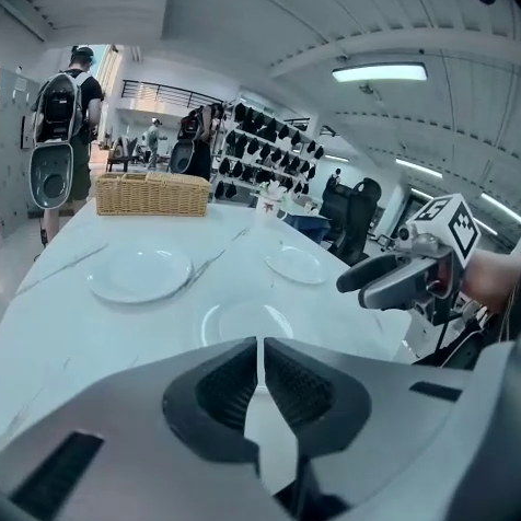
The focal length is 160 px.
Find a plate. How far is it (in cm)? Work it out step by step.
Pixel: (294, 263)
Endpoints: (272, 252), (325, 279)
Apparent span = √((325 − 272)² + (279 − 252)²) = 59 px
Actual span ≈ 13.7 cm
Distance = focal length × actual span ÷ apparent span = 160 × 13.7 ÷ 59 = 37.2 cm
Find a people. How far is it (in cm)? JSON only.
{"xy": [211, 113], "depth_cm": 163.5}
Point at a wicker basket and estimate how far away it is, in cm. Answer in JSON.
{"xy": [129, 193], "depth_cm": 33.8}
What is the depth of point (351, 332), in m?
0.229
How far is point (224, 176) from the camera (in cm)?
252.2
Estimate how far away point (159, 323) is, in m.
0.163
